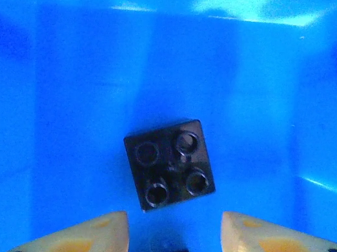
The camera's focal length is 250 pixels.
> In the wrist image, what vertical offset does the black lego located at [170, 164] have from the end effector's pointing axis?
up by 1.7 cm
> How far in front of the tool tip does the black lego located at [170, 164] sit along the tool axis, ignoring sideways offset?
about 1.5 cm
